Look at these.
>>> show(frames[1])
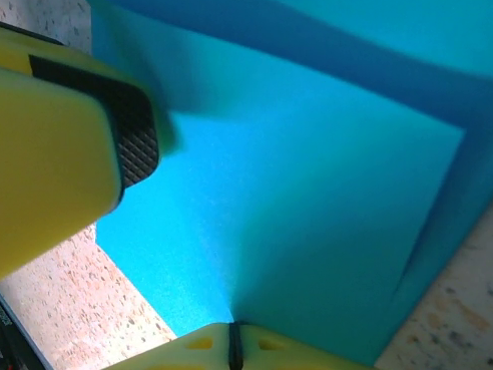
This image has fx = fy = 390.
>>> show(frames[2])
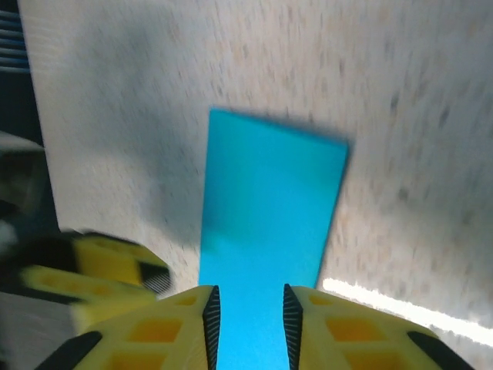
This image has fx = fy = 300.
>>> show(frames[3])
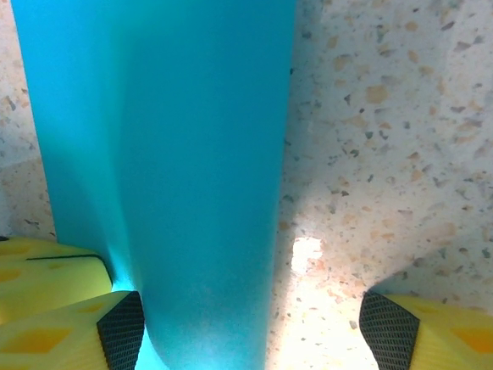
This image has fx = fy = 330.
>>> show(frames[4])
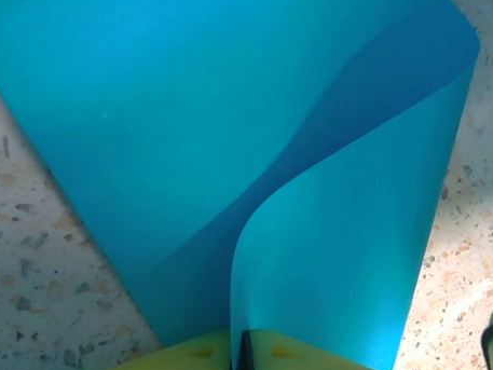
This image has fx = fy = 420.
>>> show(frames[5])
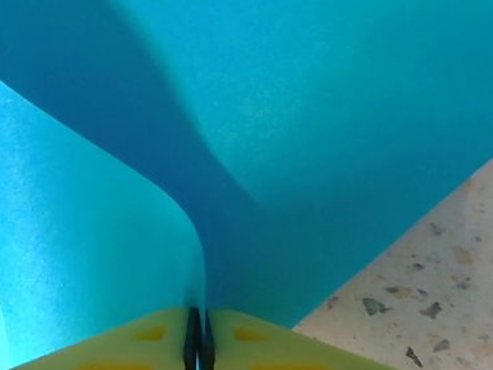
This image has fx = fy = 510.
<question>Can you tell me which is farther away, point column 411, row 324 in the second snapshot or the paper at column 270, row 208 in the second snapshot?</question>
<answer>paper at column 270, row 208 in the second snapshot</answer>
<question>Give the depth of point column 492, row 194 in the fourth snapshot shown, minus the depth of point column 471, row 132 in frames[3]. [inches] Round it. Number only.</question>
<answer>2</answer>
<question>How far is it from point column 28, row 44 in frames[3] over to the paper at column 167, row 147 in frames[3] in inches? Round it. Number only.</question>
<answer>2</answer>
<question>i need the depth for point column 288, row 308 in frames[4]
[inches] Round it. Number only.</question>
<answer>4</answer>
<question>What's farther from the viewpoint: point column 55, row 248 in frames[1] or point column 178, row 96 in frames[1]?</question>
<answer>point column 55, row 248 in frames[1]</answer>
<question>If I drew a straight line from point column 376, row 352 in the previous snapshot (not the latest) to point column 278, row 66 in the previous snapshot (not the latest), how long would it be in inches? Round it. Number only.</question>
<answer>3</answer>
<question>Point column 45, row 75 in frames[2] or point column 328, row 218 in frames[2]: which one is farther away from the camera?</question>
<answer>point column 45, row 75 in frames[2]</answer>
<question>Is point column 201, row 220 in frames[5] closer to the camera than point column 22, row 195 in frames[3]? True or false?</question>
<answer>true</answer>
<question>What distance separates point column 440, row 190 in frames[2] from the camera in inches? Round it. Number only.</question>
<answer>4</answer>
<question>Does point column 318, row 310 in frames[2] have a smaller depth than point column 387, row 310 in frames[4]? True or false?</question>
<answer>true</answer>
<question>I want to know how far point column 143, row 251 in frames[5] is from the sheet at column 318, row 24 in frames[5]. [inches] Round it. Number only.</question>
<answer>2</answer>
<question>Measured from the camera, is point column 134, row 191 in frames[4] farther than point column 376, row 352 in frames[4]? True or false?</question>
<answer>false</answer>
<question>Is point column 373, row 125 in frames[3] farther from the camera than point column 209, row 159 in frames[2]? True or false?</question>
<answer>false</answer>
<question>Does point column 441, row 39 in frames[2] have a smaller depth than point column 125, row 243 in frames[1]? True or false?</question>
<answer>true</answer>
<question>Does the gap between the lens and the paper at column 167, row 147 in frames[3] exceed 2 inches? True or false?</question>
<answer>true</answer>
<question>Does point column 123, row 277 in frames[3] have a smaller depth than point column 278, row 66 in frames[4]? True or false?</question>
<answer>false</answer>
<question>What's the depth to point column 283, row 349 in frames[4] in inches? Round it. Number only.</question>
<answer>3</answer>
